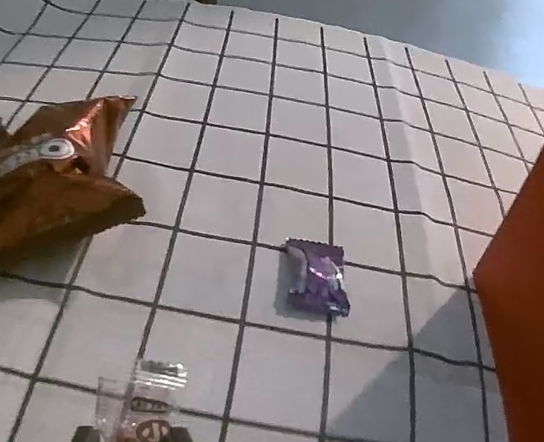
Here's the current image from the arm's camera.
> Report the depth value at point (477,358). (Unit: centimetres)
Looks like 25.3 centimetres.
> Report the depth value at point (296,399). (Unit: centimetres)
Looks like 21.9 centimetres.
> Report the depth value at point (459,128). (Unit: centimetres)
Looks like 40.2 centimetres.
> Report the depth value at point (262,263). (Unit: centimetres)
Looks like 26.9 centimetres.
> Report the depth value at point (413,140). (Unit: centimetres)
Looks like 37.6 centimetres.
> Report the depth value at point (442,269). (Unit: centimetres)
Looks like 29.1 centimetres.
